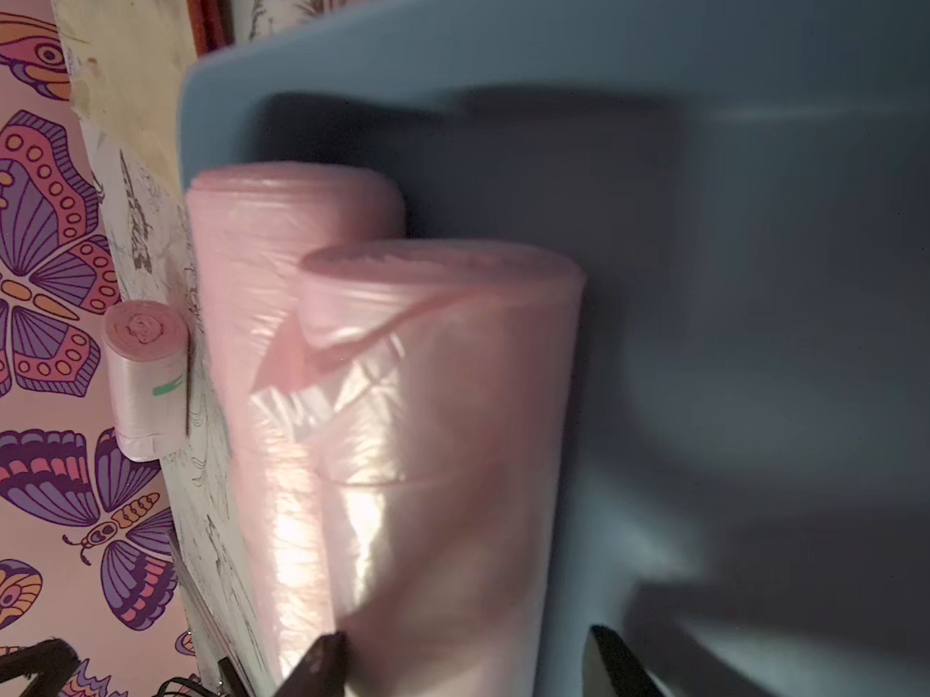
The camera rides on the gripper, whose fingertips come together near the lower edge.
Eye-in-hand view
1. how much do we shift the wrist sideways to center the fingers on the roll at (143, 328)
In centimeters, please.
Maybe 20.6 centimeters to the left.
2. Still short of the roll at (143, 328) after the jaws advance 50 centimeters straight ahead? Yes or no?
No
